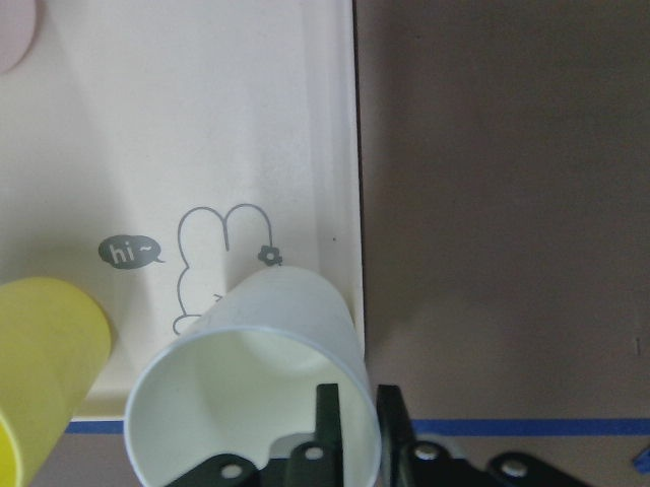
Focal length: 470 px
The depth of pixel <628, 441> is 23.5 cm.
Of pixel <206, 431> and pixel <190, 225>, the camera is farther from pixel <190, 225>.
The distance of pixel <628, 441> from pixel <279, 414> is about 17.6 cm.
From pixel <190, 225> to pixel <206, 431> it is 8.6 cm.
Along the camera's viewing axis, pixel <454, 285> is 21.4 cm out.
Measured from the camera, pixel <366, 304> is 21.8 cm away.
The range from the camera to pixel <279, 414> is 20.1 cm.
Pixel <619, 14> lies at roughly 17.9 cm from the camera.
